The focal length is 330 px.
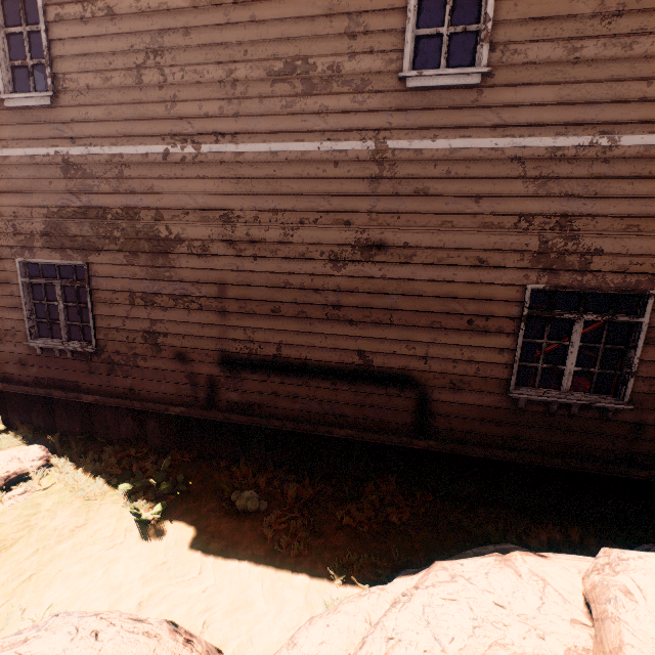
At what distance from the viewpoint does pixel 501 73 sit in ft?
12.5

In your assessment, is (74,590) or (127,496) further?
(127,496)

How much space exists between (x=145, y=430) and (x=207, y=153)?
4.84m

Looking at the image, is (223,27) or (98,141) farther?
(98,141)

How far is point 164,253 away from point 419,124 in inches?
159

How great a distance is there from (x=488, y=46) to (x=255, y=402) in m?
5.57

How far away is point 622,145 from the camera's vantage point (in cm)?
373

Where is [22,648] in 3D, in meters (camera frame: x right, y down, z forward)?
(-2.22, 2.33, 2.38)

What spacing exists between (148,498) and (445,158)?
6231 millimetres

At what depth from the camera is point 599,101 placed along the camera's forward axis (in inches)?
145

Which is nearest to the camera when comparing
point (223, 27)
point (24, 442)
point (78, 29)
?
point (223, 27)

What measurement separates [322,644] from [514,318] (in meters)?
4.03

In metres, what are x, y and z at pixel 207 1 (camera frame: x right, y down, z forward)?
(-1.55, -4.21, 4.23)

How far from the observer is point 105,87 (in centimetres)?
471

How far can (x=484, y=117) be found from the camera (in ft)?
12.9

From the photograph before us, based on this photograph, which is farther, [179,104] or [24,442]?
[24,442]

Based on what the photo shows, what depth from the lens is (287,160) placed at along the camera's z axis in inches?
175

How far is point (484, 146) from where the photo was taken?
3.97 m

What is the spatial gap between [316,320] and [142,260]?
2.94 metres

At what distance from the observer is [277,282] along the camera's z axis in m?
4.82

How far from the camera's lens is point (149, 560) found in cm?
389

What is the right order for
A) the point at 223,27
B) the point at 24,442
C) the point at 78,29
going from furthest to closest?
the point at 24,442, the point at 78,29, the point at 223,27

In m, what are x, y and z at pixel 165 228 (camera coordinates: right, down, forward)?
(-2.46, -1.50, 4.98)
